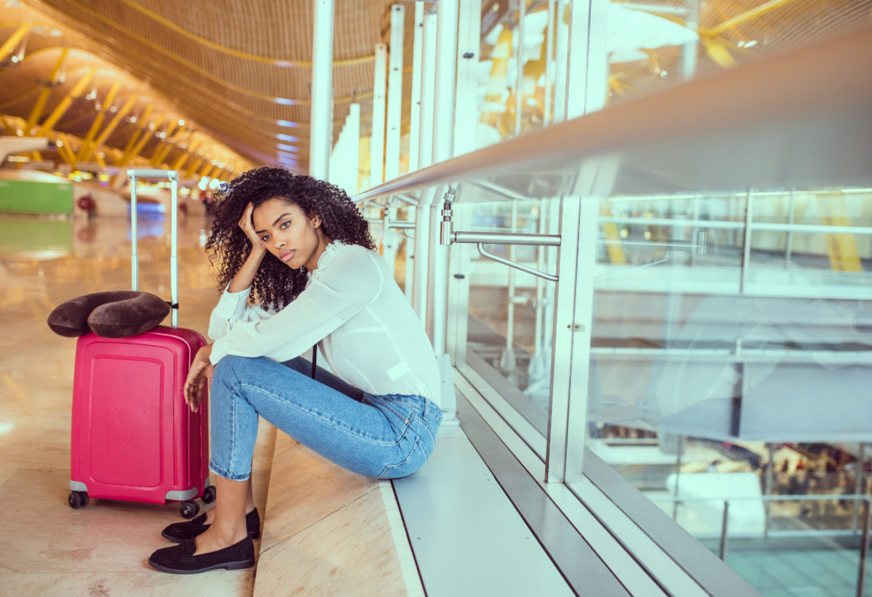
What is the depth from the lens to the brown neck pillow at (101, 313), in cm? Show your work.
Opposite edges: (50, 314), (168, 313)
Real size parallel to the image plane ≈ 36.0 cm
Size in pixels = √((168 − 50)² + (314 − 313)²) = 118 px
Focal length ≈ 630 px
Distance from the camera = focal length × real size ÷ size in pixels = 630 × 36.0 ÷ 118 = 192.2 cm
